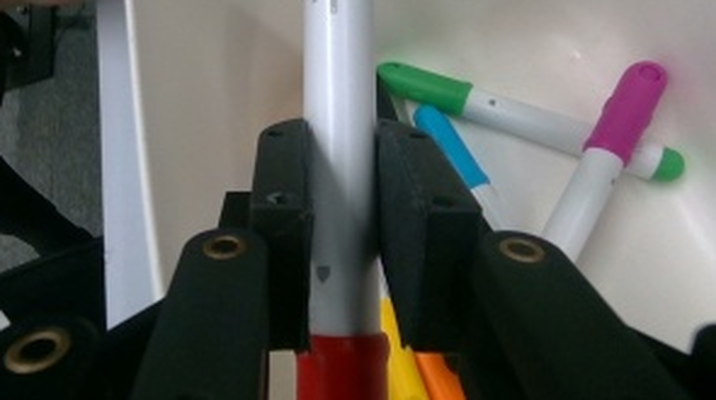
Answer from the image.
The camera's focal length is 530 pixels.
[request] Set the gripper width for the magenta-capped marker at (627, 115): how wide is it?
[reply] 1.7 centimeters
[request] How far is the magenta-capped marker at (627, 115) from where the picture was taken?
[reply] 20.8 centimeters
